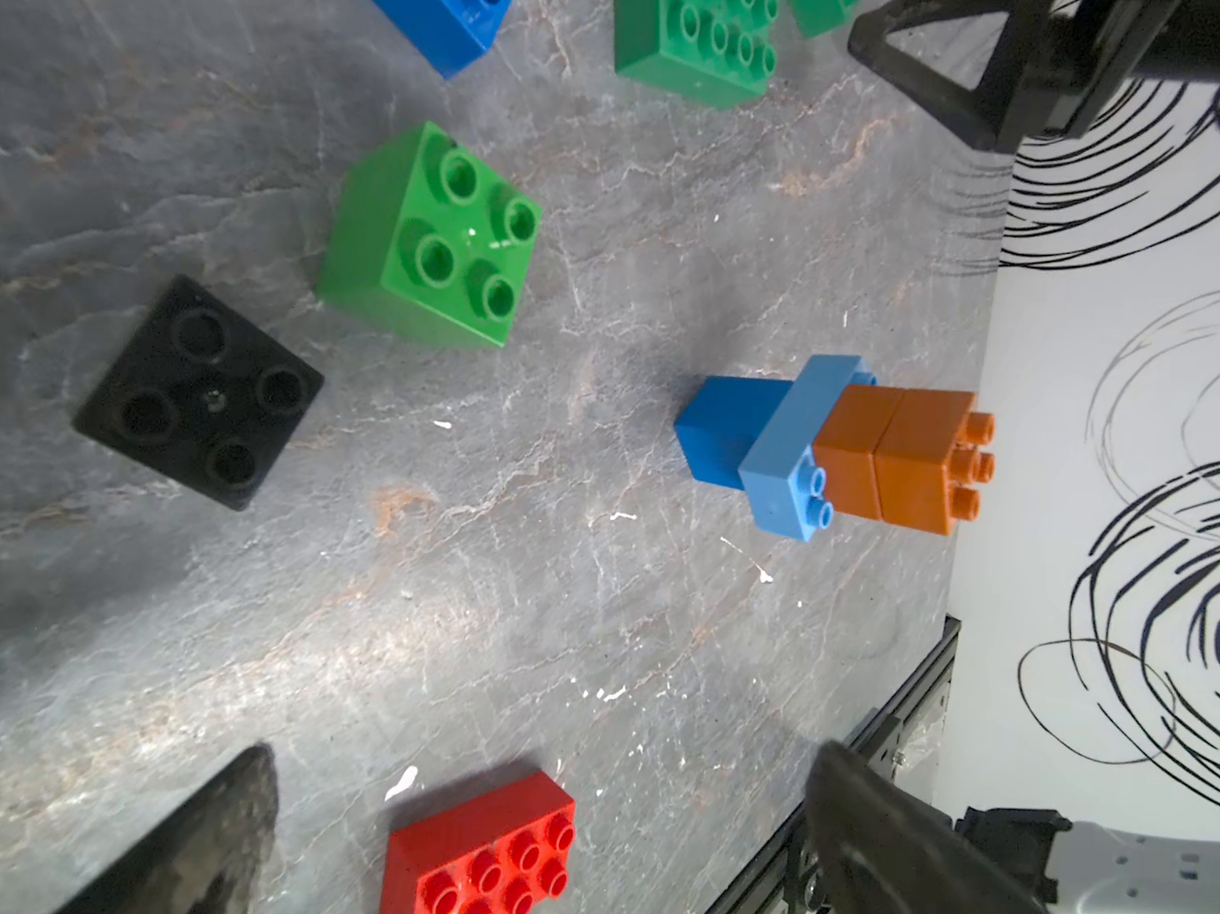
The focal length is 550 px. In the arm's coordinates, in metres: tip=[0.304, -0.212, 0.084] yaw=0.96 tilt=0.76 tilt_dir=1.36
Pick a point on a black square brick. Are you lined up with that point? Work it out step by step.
Black square brick: pixel (199, 391)
Spot straight below the gripper: (356, 609)
Offset right in the image ~ -0.034 m
Offset up in the image ~ 0.059 m
Image right, in the arm's axes = (cos(yaw), sin(yaw)) = (cos(0.96), sin(0.96)) = (0.574, 0.819)
Image up, in the arm's axes = (-sin(yaw), cos(yaw)) = (-0.819, 0.574)
Move = offset right * image right + offset up * image up = -0.034 * (0.574, 0.819) + 0.059 * (-0.819, 0.574) = (-0.068, 0.006) m
Target = tip + move = (0.304, -0.212) + (-0.068, 0.006) = (0.236, -0.206) m
Distance to move = sqrt((-0.068)**2 + 0.006**2) = 0.068 m
Lined up (within 0.02 m)? 0.068 >= 0.02, so no
